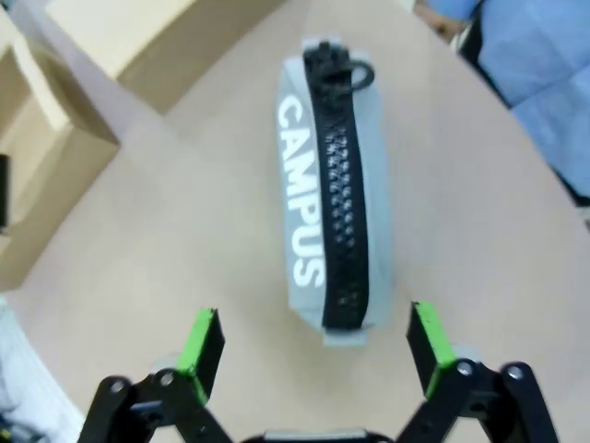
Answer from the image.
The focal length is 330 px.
Tell me the distance from the viewpoint to point (560,204).
27.4 centimetres
Tell me the distance from the viewpoint to the case at (332,222).
20.5 centimetres
Tell me the distance from the viewpoint to point (120,285).
30.8 centimetres
Tell me the distance from the viewpoint to point (337,102).
19.8 centimetres
Tell me the distance from the viewpoint to point (125,209).
30.8 centimetres
Tell me the distance from the viewpoint to point (414,123).
28.9 centimetres
